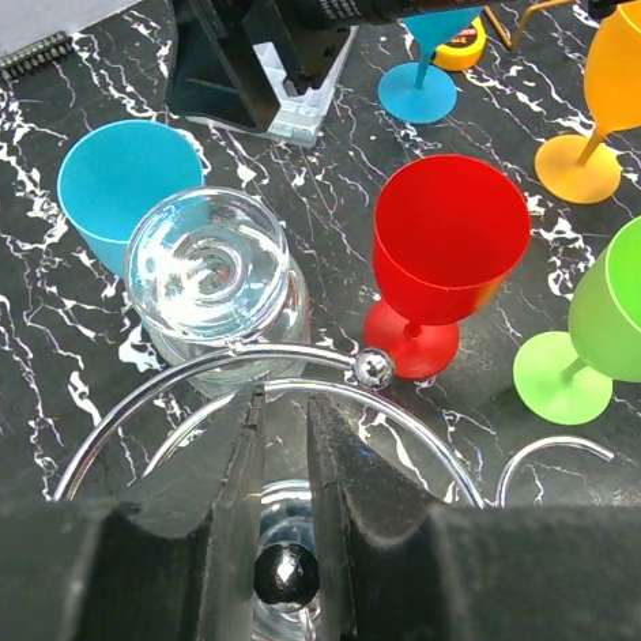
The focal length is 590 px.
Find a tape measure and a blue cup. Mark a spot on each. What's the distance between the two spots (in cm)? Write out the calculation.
Tape measure: at (455, 57), depth ≈ 55.8 cm
Blue cup: at (129, 163), depth ≈ 36.4 cm
Offset in the image plane ≈ 30.0 cm
Depth offset = 55.8 − 36.4 = 19.4 cm
Total distance = √(offset in the image plane² + depth offset²) = √(30.0² + 19.4²) = 35.7 cm
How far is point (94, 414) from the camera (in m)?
0.447
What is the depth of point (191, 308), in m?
0.198
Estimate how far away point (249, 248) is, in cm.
20.2
